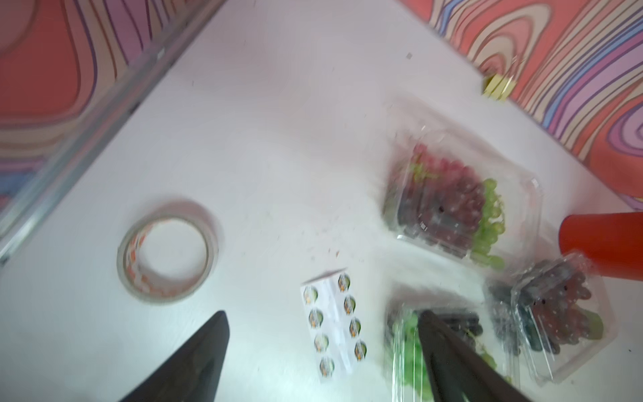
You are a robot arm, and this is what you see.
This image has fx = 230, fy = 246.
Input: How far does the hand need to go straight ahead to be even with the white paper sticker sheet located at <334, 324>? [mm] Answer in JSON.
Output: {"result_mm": 134}
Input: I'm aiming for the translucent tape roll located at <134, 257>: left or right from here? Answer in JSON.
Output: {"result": "left"}
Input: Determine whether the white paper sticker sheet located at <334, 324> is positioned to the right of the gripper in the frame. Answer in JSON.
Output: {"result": true}
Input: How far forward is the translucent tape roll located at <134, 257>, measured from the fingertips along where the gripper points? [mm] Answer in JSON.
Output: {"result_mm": 131}
